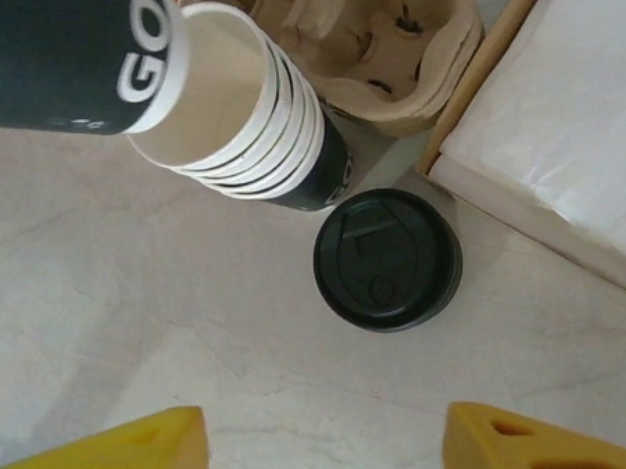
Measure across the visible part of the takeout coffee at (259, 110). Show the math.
Actual size ≈ 8.8 cm
Edge pixels: (225, 195), (284, 52)
Size in the image = sqrt((284 - 225)^2 + (195 - 52)^2) = 155 px
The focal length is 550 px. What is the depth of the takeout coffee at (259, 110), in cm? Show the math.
Depth = focal length * actual size / size in the image = 550 * 8.8 / 155 = 31.2 cm
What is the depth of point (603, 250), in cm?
30.7
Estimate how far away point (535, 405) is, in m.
0.350
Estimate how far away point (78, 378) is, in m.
0.498
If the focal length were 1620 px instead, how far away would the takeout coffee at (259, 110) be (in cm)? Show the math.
Depth = focal length * actual size / size in the image = 1620 * 8.8 / 155 = 92.0 cm
